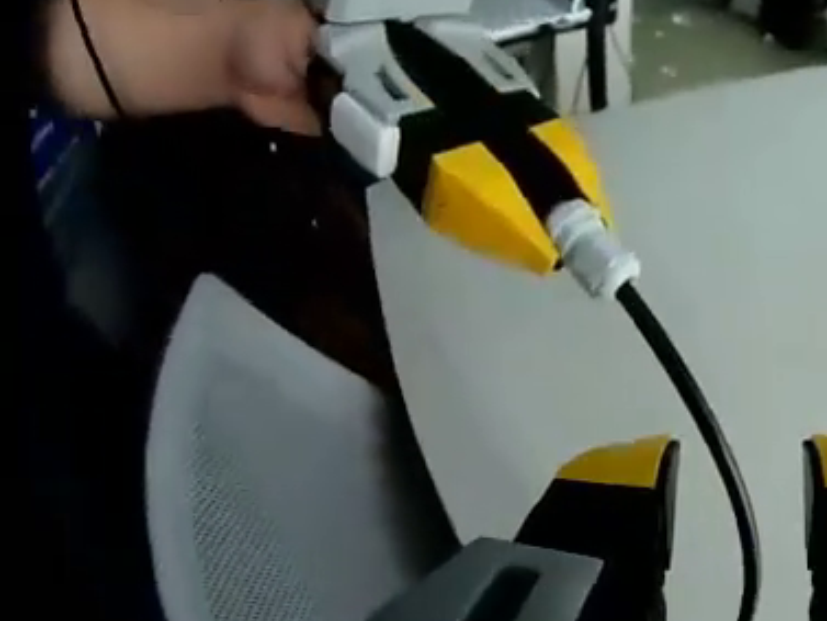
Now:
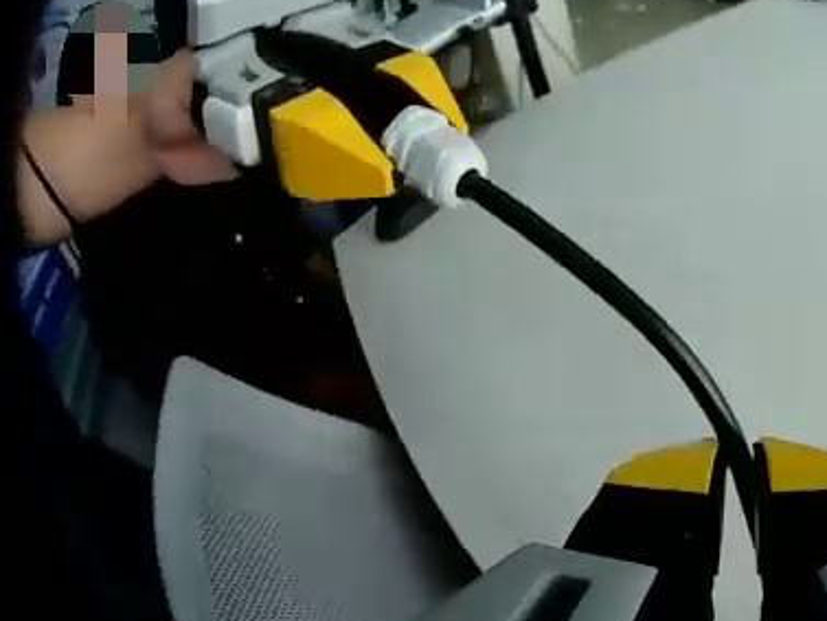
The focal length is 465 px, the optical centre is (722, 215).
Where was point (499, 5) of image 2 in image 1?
[584, 12]
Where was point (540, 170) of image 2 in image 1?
hidden
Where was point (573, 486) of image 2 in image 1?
hidden
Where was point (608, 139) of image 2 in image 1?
[659, 180]
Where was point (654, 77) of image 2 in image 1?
[712, 127]
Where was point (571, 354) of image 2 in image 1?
[594, 385]
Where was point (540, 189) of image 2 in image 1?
hidden
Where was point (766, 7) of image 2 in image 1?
out of view
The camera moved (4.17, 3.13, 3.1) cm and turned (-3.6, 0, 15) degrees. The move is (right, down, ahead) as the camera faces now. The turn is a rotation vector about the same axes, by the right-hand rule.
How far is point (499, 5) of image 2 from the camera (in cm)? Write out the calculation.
Same point in image 1: (584, 12)
Lens distortion: too large to triangulate
Depth ≈ 50.7 cm
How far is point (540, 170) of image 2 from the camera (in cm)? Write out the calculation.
Same point in image 1: hidden, so can't triangulate
Depth ≈ 47.0 cm
